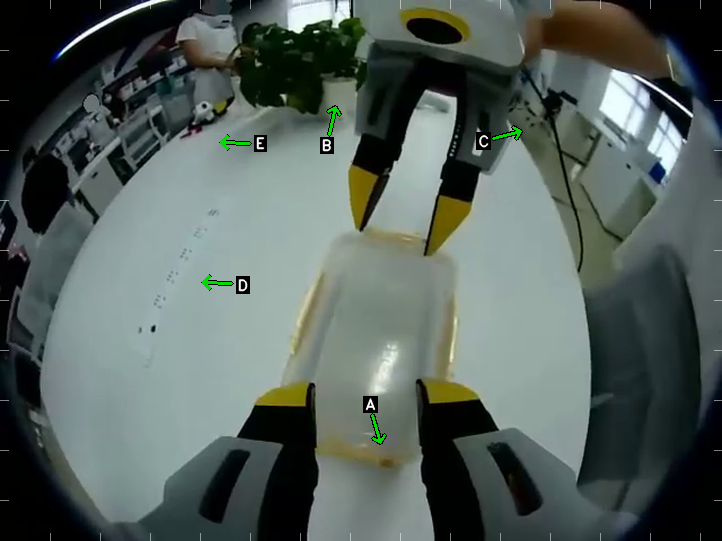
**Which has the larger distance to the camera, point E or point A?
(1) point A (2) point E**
(2)

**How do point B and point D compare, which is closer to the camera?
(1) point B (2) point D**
(2)

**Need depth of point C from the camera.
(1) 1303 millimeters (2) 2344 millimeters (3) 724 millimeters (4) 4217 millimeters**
(2)

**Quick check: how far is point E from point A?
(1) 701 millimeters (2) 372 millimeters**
(1)

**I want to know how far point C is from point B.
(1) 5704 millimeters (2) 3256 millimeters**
(2)

